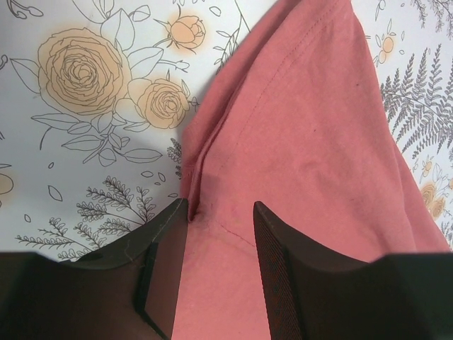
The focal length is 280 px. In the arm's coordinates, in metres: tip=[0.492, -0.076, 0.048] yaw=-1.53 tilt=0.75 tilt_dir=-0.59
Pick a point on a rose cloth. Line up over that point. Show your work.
Rose cloth: at (288, 132)
Where the gripper would land: (202, 193)
Gap right in the picture: about 0.066 m
Gap up in the picture: about 0.031 m
Picture right, in the arm's axes = (cos(yaw), sin(yaw)) = (cos(-1.53), sin(-1.53)) = (0.041, -0.999)
Picture up, in the arm's axes = (-sin(yaw), cos(yaw)) = (0.999, 0.041)
Move = gap right * picture right + gap up * picture up = 0.066 * (0.041, -0.999) + 0.031 * (0.999, 0.041) = (0.034, -0.065) m
Target = tip + move = (0.492, -0.076) + (0.034, -0.065) = (0.526, -0.141) m
Length of the move = sqrt(0.034^2 + (-0.065)^2) = 0.073 m
Lined up to begin with (within 0.02 m)? 0.073 >= 0.02, so no
